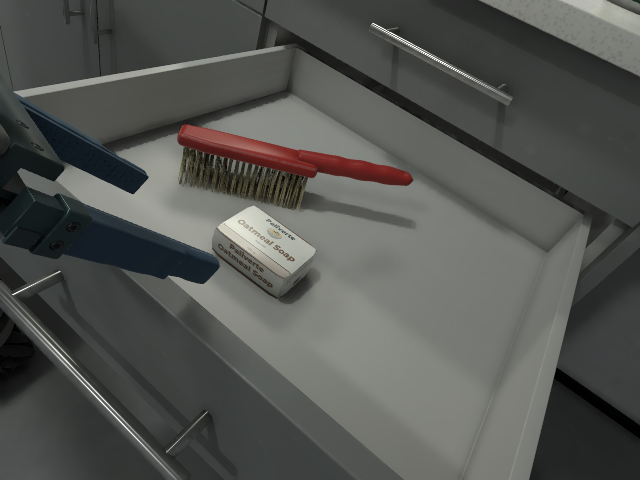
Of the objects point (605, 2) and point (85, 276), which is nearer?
point (85, 276)

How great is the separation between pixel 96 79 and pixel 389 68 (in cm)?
37.2

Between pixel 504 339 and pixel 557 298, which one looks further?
pixel 504 339

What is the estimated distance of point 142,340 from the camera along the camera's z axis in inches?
11.44

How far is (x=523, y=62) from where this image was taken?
0.498m

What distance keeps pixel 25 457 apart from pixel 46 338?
2.302 ft

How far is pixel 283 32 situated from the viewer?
27.70 inches

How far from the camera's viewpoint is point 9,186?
0.152 m

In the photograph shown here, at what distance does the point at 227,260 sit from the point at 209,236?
4.2cm

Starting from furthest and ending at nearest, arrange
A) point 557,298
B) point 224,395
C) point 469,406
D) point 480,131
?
point 480,131 → point 557,298 → point 469,406 → point 224,395

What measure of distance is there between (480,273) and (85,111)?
506mm

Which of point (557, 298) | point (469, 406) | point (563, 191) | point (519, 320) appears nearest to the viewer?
point (469, 406)

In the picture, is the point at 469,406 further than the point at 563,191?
No

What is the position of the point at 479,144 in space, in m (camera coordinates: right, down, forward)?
(0.407, -0.244, 1.075)

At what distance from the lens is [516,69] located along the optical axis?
1.658 feet

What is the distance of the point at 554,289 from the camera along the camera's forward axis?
0.464 metres

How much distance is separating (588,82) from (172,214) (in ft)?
1.589

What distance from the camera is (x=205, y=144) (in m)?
0.470

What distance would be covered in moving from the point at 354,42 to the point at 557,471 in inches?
45.12

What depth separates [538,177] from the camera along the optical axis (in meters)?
1.030

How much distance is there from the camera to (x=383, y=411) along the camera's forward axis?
364 mm

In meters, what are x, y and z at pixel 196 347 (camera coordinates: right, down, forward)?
(-0.073, 0.063, 0.248)

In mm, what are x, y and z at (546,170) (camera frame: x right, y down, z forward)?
(288, -88, 536)
